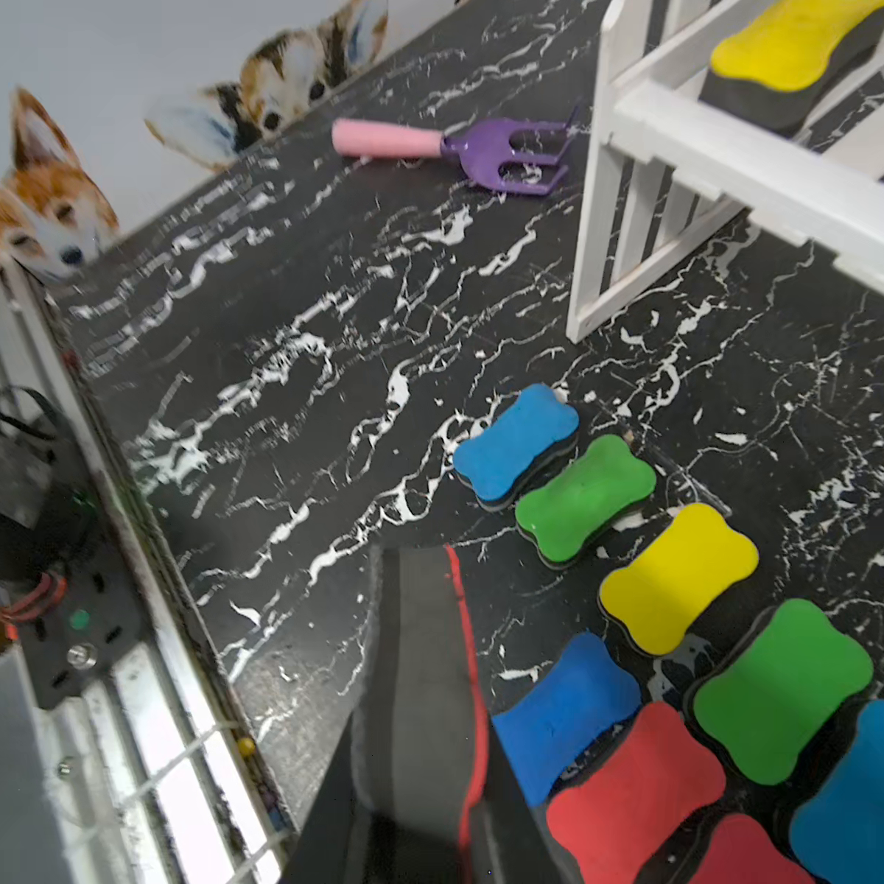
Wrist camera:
From the camera's viewpoint, the farther of the yellow foam eraser at x=702, y=557 and the separate red eraser at x=614, y=818 is the yellow foam eraser.
Taking its longest dimension, the yellow foam eraser at x=702, y=557 measures about 6.8 cm.
The yellow foam eraser at x=702, y=557 and the pink handle at x=358, y=136 are 41.1 cm apart.
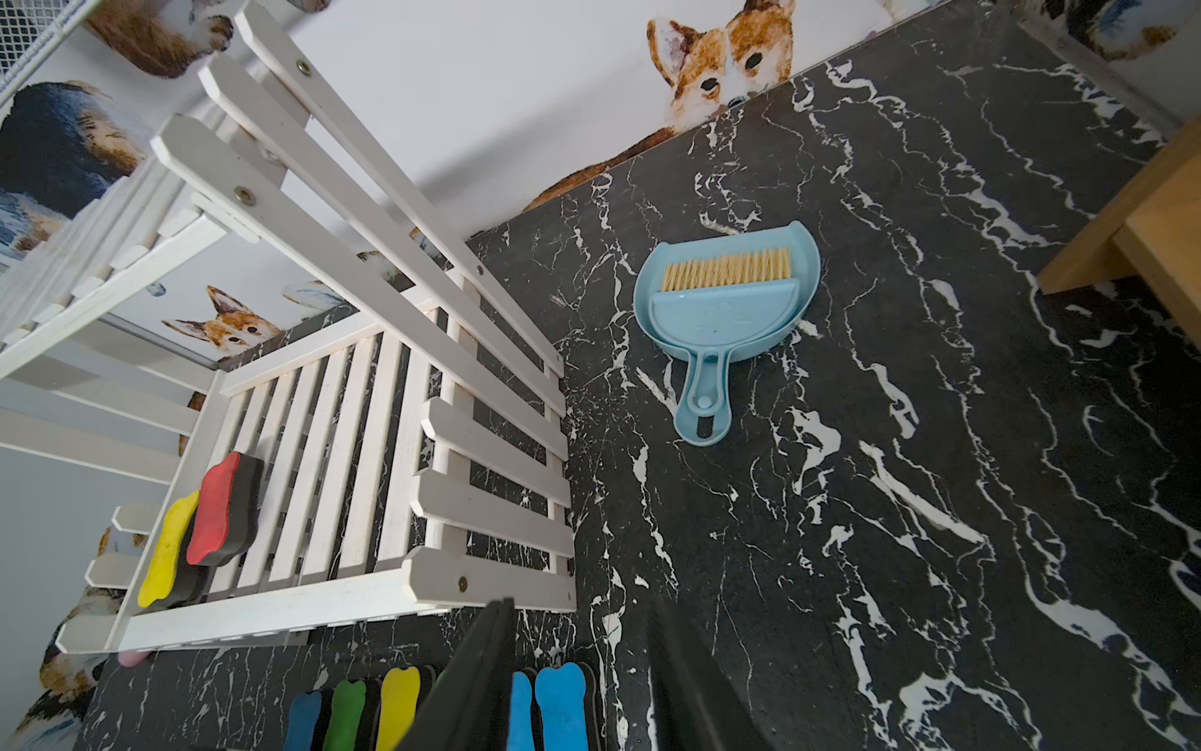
The yellow foam eraser at x=160, y=574 and the separate red eraser at x=227, y=512 are 6.6 cm apart.
